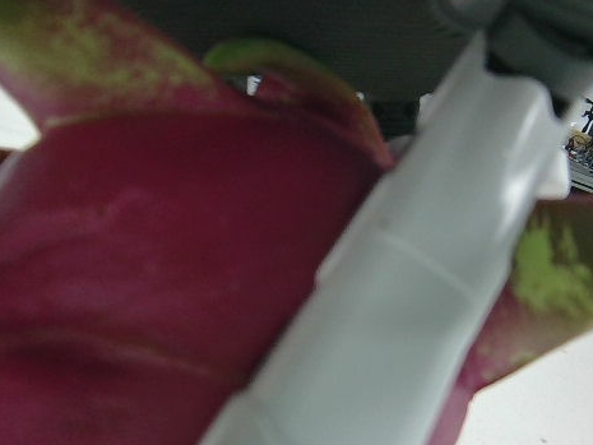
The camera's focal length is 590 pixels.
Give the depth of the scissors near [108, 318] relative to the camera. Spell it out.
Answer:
not visible
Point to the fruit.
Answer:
[96, 357]
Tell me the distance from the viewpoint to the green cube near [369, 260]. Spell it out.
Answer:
can't see any green cube
